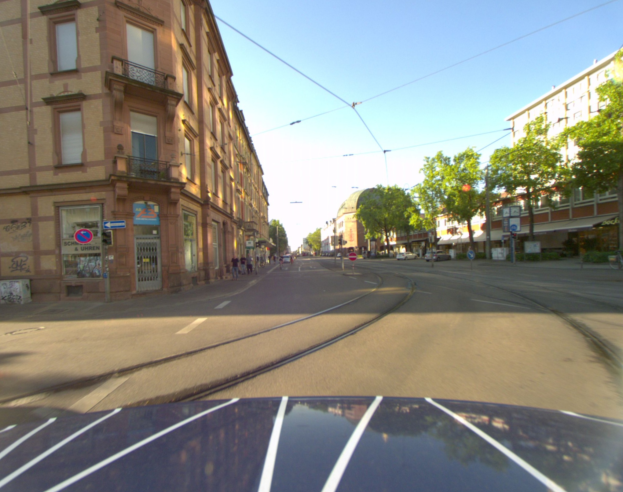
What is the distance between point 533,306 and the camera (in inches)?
339

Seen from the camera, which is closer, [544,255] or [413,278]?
[413,278]

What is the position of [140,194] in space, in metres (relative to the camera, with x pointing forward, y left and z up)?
(11.16, 7.30, 2.15)

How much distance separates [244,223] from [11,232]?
1764 centimetres

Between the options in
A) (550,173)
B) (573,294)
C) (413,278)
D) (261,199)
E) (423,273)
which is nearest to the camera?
(573,294)

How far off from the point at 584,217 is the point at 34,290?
42.8 m

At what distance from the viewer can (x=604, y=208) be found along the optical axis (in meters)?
28.2

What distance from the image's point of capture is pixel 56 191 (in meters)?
10.5

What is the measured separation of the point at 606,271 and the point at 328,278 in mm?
16633

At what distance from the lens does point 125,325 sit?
7.21 metres

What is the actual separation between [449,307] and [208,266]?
12.2m

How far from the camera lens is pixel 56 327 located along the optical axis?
7.30 meters

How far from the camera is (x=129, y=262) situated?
427 inches

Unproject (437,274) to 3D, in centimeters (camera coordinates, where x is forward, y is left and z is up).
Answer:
(2029, -855, -201)

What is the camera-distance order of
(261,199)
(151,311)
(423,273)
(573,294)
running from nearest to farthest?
1. (151,311)
2. (573,294)
3. (423,273)
4. (261,199)

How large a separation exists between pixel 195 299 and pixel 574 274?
2120 cm

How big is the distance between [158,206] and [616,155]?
1217 inches

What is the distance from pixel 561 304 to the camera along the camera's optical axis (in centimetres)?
886

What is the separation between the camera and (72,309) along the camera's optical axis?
9.81 metres

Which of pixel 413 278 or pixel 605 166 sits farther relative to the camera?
pixel 605 166

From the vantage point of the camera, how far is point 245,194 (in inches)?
1165

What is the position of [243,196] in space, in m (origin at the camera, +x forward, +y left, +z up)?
(29.10, 7.39, 5.17)

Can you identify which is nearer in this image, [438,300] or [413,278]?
[438,300]
